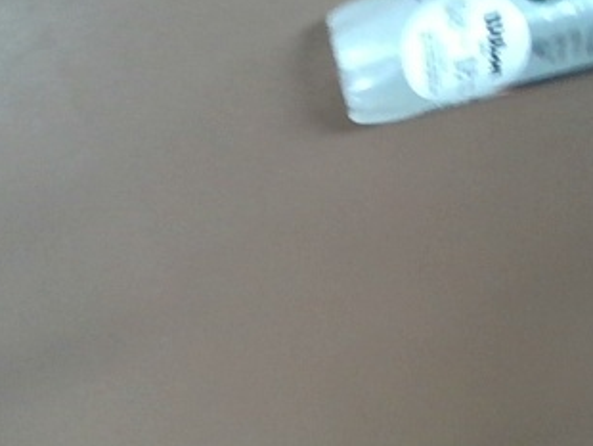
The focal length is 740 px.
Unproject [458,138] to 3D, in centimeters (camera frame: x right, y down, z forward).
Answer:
(10.9, -5.7, 50.6)

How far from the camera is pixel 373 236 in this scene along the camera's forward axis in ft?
1.737

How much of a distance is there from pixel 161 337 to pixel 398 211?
201 millimetres

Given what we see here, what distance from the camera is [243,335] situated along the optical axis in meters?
0.557

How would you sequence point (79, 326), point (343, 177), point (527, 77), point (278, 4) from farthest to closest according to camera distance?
point (79, 326), point (343, 177), point (278, 4), point (527, 77)

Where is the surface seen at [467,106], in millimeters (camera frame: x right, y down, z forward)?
(113, -77, 499)

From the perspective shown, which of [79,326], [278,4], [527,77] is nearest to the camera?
[527,77]

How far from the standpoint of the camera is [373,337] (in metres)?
0.556

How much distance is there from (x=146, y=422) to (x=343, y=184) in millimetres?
249

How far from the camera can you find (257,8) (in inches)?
18.84

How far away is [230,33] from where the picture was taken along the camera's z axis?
1.587 feet

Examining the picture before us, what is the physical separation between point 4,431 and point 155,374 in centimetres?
14.0

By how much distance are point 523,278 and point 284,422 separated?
8.39 inches

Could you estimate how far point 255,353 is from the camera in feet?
1.842

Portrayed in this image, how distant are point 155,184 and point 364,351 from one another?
0.651 feet

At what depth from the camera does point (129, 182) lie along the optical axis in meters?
0.518

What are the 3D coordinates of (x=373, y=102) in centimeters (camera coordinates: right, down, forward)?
(4.4, -6.9, 43.1)

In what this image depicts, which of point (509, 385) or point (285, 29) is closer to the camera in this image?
point (285, 29)

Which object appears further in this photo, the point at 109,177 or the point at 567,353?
the point at 567,353

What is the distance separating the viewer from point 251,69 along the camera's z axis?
49.1 centimetres

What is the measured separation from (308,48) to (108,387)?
0.987 feet

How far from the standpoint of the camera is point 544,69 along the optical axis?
42.4cm

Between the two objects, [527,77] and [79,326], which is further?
[79,326]
